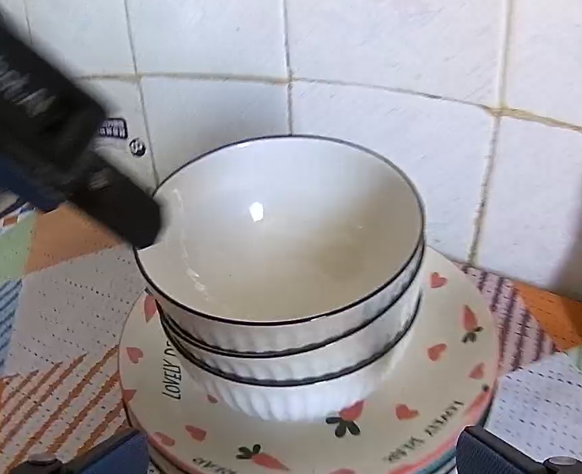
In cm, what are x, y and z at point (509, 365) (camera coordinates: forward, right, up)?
(27.7, 13.0, -7.3)

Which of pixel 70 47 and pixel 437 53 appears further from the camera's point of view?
pixel 70 47

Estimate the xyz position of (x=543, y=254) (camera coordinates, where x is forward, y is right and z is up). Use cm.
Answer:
(31.9, 17.2, -0.7)

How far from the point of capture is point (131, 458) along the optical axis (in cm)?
11.0

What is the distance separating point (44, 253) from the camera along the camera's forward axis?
407mm

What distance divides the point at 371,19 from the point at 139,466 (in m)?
0.28

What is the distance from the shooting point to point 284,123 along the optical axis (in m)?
0.35

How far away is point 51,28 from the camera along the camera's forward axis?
0.39m

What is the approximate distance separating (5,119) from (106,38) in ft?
1.01

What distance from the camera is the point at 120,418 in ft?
0.85

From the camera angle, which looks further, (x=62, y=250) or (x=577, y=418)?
(x=62, y=250)

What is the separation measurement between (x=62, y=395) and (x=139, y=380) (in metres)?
0.09

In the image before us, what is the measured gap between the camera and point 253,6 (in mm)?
319

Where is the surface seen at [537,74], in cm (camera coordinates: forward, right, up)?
(26.8, 14.4, 10.2)

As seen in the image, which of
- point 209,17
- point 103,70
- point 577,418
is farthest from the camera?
point 103,70

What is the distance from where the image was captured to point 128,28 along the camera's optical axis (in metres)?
0.36

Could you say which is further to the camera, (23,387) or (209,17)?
(209,17)

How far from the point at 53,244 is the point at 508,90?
1.229ft

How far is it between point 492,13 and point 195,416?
10.58 inches

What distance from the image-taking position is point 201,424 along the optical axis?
0.21 metres

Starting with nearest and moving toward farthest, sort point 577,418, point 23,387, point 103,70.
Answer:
point 577,418 < point 23,387 < point 103,70

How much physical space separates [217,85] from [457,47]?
6.67 inches

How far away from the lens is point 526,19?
0.839 feet
